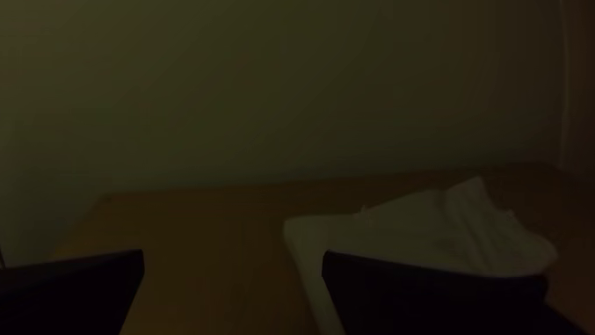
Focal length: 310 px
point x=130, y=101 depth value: 489 mm.
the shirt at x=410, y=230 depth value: 351 mm.
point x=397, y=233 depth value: 350 mm.
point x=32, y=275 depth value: 42 mm.
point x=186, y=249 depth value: 348 mm.
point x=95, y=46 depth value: 437 mm.
